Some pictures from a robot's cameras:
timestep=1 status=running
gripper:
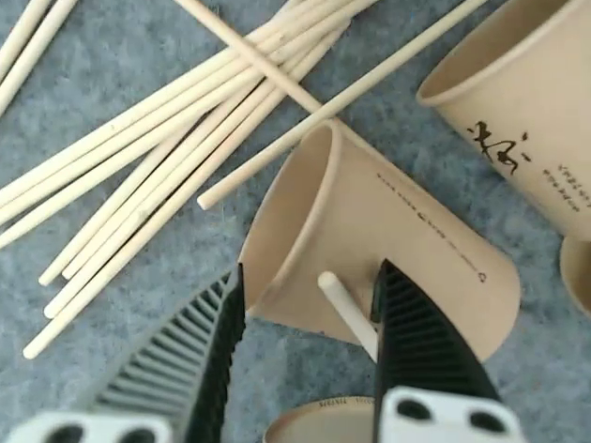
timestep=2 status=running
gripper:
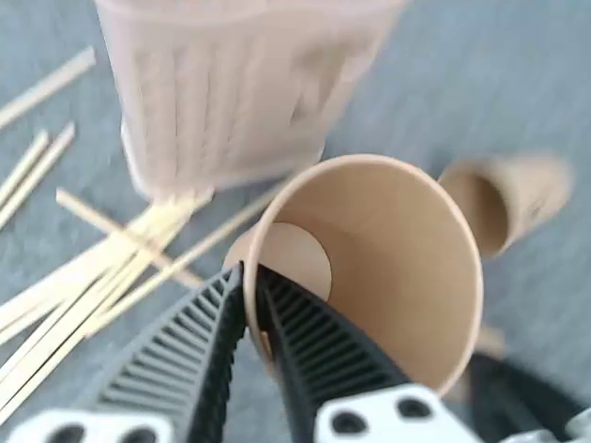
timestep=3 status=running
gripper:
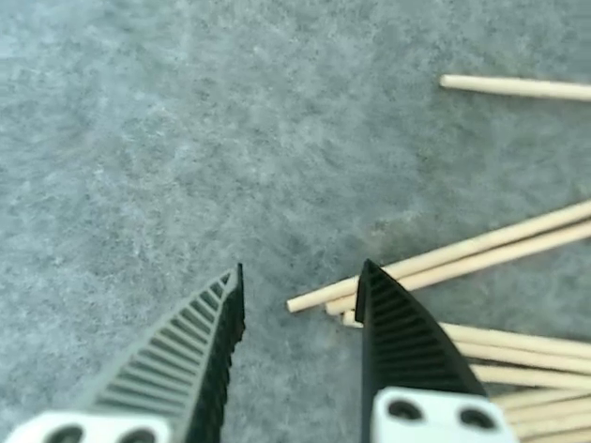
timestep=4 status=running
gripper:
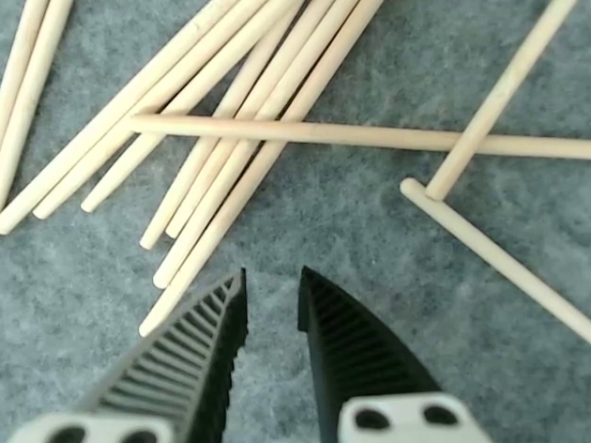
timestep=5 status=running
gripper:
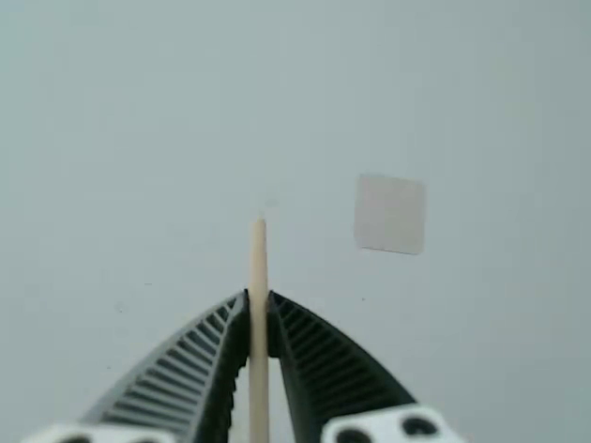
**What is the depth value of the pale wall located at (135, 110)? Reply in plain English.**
The camera sees the pale wall located at (135, 110) at a depth of 317 mm.

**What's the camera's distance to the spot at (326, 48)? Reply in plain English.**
Seen from the camera, the spot at (326, 48) lies at a depth of 354 mm.

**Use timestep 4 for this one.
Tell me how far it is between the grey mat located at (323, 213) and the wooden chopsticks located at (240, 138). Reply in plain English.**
The vector from the grey mat located at (323, 213) to the wooden chopsticks located at (240, 138) has a length of 34 mm.

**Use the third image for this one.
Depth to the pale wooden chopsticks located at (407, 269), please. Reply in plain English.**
The depth of the pale wooden chopsticks located at (407, 269) is 149 mm.

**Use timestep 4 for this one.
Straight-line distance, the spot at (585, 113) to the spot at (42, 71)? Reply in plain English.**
The spot at (585, 113) and the spot at (42, 71) are 161 mm apart.

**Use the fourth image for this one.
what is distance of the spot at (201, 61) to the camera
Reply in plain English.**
Seen from the camera, the spot at (201, 61) lies at a depth of 124 mm.

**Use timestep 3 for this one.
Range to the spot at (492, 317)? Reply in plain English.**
Measured from the camera, the spot at (492, 317) is 158 mm away.

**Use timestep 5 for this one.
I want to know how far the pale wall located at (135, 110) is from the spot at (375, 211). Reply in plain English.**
The real-world distance between the pale wall located at (135, 110) and the spot at (375, 211) is approximately 201 mm.

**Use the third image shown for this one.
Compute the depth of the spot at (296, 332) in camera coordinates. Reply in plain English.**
The distance between the camera and the spot at (296, 332) comes out to 150 mm.

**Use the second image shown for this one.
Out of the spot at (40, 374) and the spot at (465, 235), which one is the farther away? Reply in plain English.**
Between the spot at (465, 235) and the spot at (40, 374), the one that lies farther from the camera is the spot at (40, 374).

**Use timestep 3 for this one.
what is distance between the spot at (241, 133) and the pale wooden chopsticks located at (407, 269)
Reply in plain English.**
The distance separating the spot at (241, 133) and the pale wooden chopsticks located at (407, 269) is roughly 75 mm.

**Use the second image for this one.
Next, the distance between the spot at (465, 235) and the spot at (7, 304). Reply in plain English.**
Measured in 3D, the distance from the spot at (465, 235) to the spot at (7, 304) is 255 mm.

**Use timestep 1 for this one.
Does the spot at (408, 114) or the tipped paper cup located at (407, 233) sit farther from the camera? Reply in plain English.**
Of the spot at (408, 114) and the tipped paper cup located at (407, 233), the one farther from the camera is the spot at (408, 114).

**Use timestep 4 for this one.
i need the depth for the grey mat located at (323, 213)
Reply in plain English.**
Along the camera's viewing axis, the grey mat located at (323, 213) is 133 mm out.

